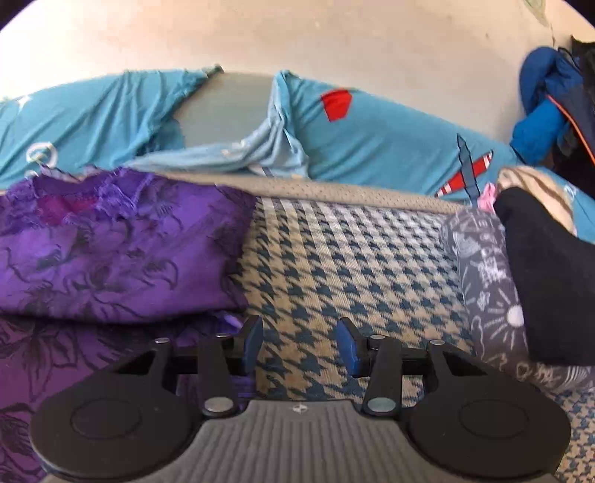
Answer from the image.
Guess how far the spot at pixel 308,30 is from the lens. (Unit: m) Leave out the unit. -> 0.358
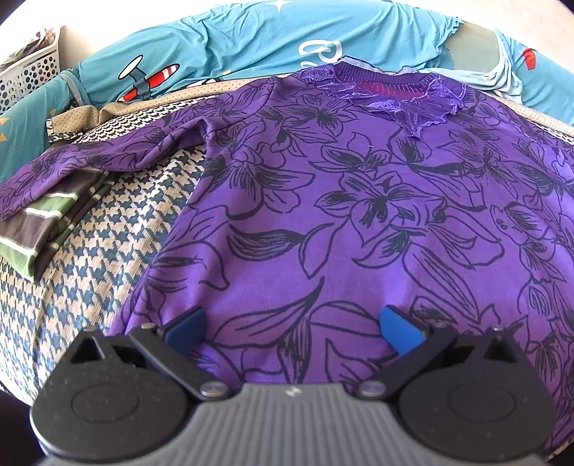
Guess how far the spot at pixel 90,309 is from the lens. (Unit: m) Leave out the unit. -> 0.154
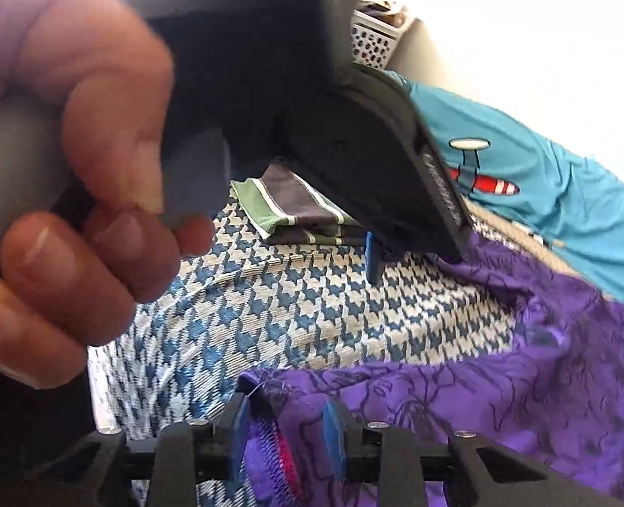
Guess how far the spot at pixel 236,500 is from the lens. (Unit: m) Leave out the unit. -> 0.156
